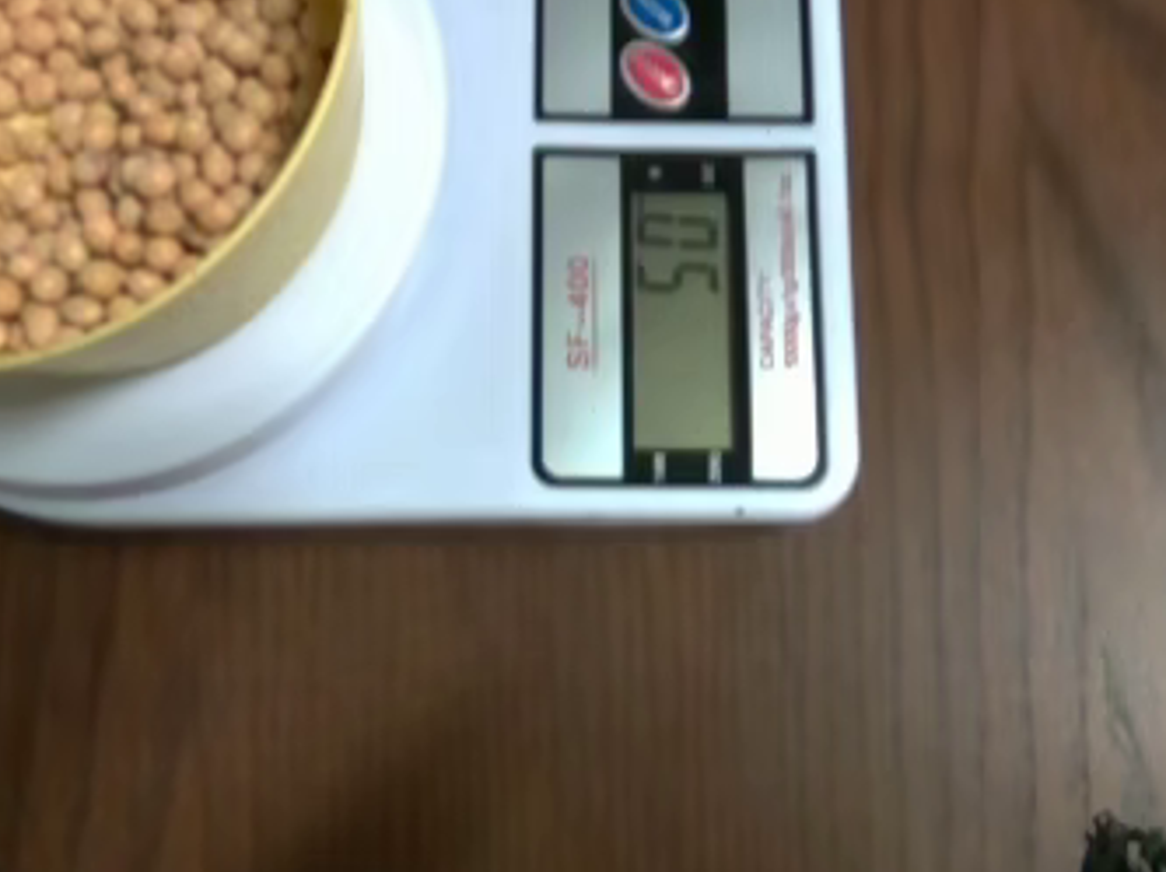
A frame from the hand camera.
### What gripper opening do I need for the display at (684, 292)?
0.02m

### Range to the white scale at (544, 351)?
0.22m

### What is the direct line distance between the white scale at (544, 351) and the display at (684, 292)?
0.03m

### Where along the depth axis is the display at (684, 292), counting from the camera?
0.22m

### How long is the display at (684, 292) physically?
0.05m

